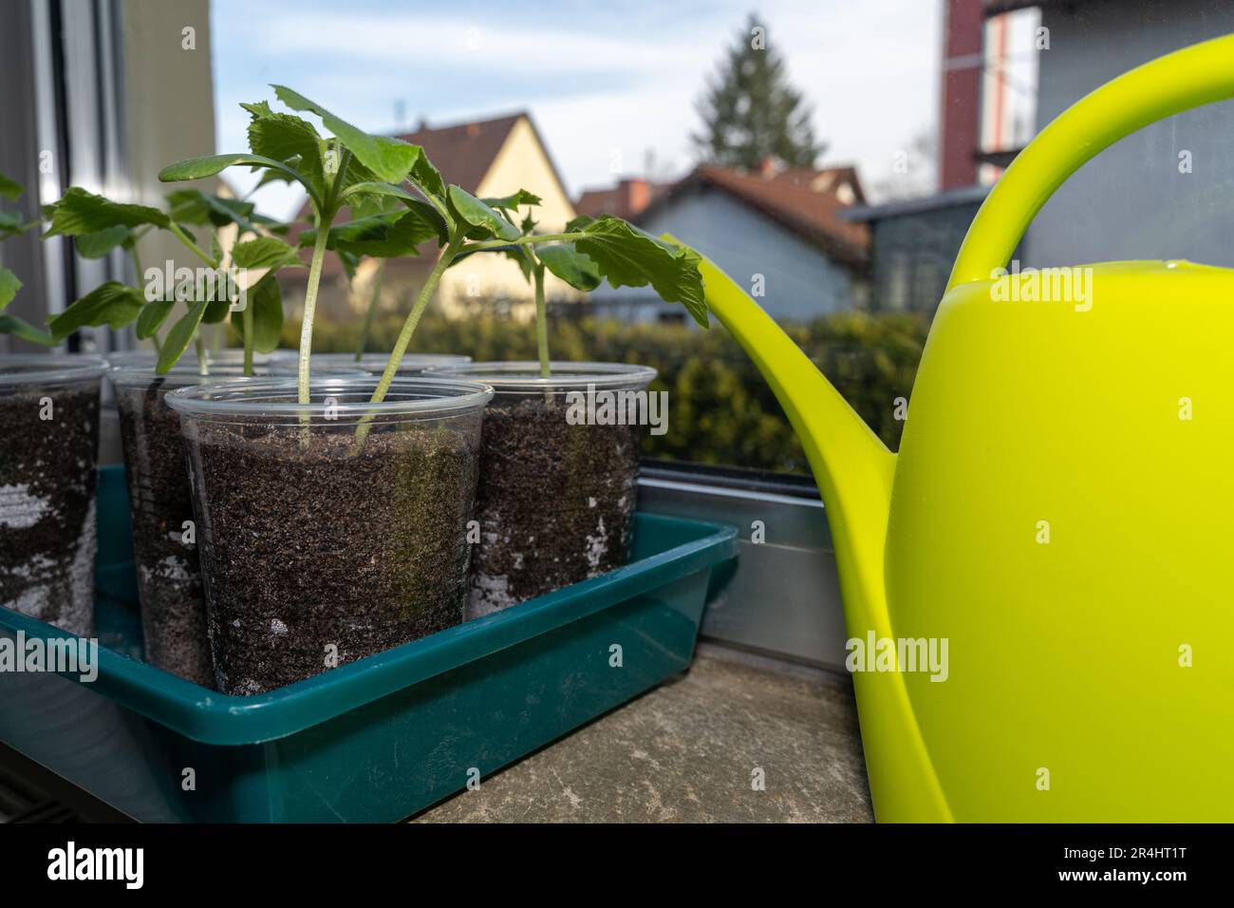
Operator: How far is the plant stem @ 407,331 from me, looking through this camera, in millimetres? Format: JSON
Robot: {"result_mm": 373}
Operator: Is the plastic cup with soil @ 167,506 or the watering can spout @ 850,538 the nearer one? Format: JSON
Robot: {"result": "watering can spout"}
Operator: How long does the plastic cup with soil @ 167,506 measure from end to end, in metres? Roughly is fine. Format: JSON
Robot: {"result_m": 0.11}
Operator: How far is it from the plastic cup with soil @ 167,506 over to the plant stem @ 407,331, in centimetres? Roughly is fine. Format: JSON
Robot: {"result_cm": 12}
